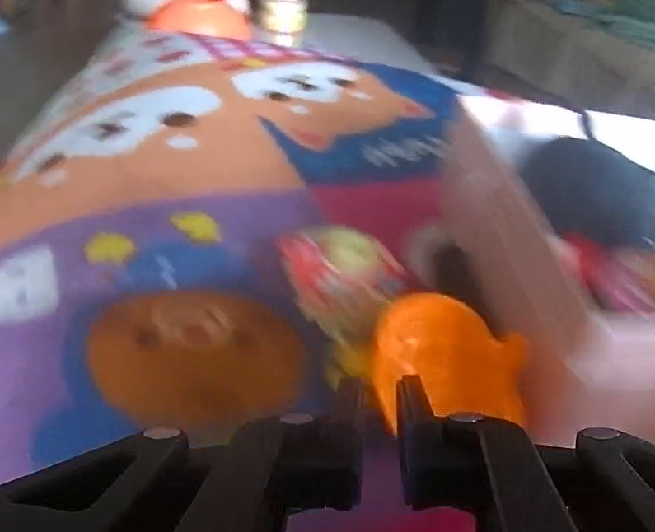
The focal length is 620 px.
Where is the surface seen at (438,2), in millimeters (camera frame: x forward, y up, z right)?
(2101, 972, 399)

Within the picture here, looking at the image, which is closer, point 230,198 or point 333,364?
point 333,364

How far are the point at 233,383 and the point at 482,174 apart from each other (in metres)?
0.144

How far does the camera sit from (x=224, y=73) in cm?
45.7

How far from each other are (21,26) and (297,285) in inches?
123.54

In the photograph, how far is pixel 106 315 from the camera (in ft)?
0.790

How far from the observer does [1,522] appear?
6.7 centimetres

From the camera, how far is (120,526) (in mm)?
71

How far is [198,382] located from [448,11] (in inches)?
83.95

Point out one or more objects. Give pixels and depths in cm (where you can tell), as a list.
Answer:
- orange fish-shaped toy (443,356)
- colourful snack packet (348,273): 25.5 cm
- cartoon mat (175,208): 30.7 cm
- pink box (537,264): 20.5 cm

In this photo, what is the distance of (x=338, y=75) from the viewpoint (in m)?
0.484

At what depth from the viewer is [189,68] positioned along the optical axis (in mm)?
467

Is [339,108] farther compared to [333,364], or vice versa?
[339,108]

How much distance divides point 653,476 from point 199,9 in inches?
32.81

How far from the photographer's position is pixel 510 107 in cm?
32.2

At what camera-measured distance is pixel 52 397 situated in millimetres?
202

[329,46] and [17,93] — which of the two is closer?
[329,46]

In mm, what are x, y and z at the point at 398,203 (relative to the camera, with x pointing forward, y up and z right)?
(352, 36, 41)
